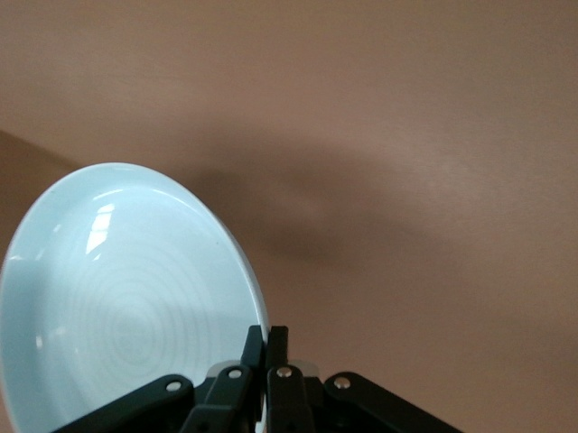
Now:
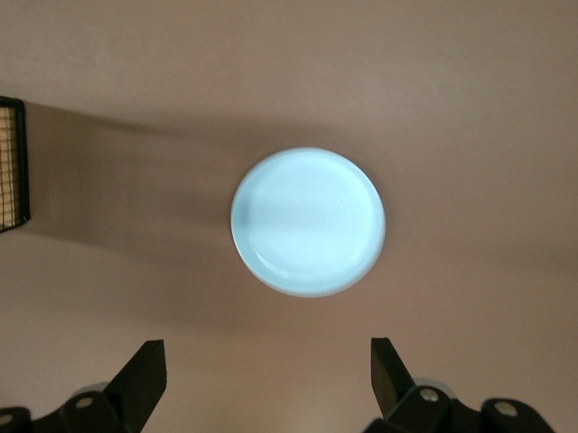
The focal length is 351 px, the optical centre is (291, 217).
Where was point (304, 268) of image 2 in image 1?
hidden
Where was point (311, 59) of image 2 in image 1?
[283, 130]
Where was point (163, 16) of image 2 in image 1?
[129, 55]
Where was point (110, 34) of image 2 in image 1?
[72, 66]
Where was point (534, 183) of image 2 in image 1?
[556, 341]
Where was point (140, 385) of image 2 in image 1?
on the gripper
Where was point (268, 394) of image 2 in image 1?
out of view
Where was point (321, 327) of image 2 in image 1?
out of view
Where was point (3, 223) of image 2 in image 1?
out of view
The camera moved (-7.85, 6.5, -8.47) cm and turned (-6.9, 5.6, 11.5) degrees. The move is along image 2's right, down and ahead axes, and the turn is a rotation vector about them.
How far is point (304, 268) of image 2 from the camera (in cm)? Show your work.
Match in image 1: hidden, so can't triangulate
Depth ≈ 45.4 cm
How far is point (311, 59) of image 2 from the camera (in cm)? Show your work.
Match in image 1: (283, 130)
Lens distortion: small
Corrected for the turn = (283, 130) rotated by (6.9, -5.6, -11.5) degrees = (225, 90)
Shift in x = 225 - 311 = -86 px
Pixels from centre = 225 - 291 = -66 px
Depth = (focal length · move right - pixels from centre · move ahead) / shift = (351 · (-7.85) - (-66) · (-8.47)) / (-86) = (-2755.35 - 559.02) / (-86) = -3314.37 / (-86) = 38.5 cm
